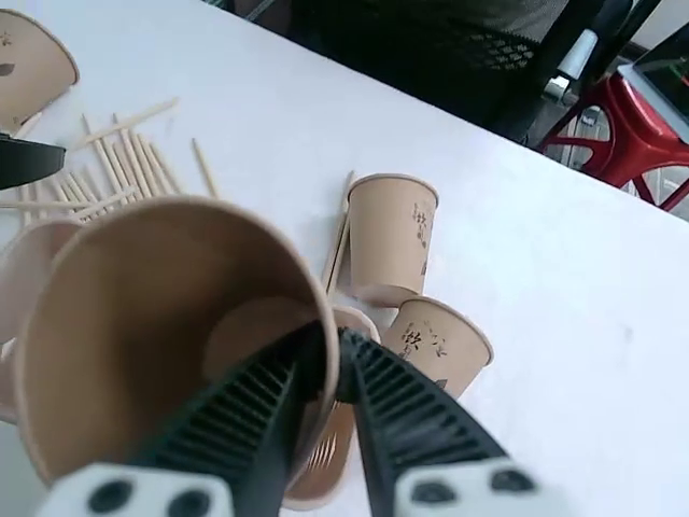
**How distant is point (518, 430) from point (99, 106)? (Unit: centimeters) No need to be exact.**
43

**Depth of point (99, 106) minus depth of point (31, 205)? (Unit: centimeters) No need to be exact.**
7

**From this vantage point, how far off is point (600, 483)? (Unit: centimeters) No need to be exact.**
35

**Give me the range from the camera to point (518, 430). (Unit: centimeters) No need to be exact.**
36

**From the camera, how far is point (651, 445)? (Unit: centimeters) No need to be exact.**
37

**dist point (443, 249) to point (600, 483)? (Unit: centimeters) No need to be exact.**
21

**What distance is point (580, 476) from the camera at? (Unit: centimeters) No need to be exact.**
35

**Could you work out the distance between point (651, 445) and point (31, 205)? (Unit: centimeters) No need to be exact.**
50

